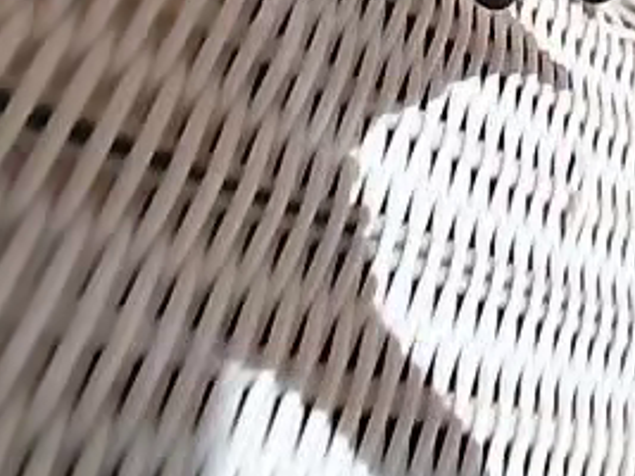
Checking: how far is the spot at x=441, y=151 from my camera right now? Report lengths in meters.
The camera is 0.159 meters from the spot at x=441, y=151.

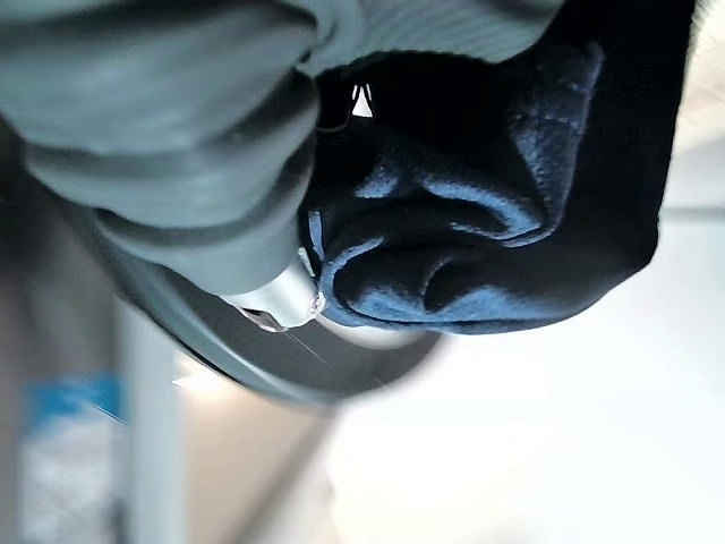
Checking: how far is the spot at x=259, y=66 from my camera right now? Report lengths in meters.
The camera is 0.051 meters from the spot at x=259, y=66.

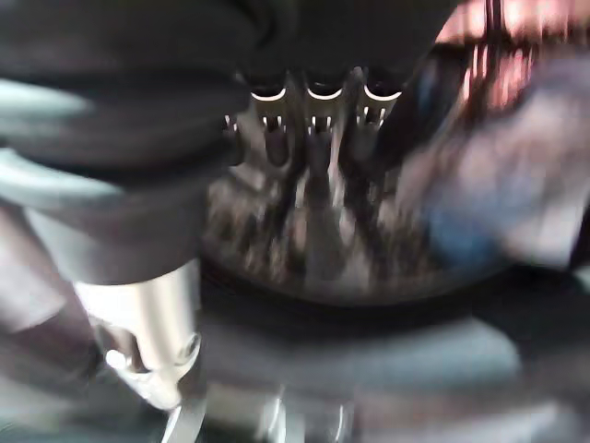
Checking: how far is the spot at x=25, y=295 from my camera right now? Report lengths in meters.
The camera is 0.127 meters from the spot at x=25, y=295.

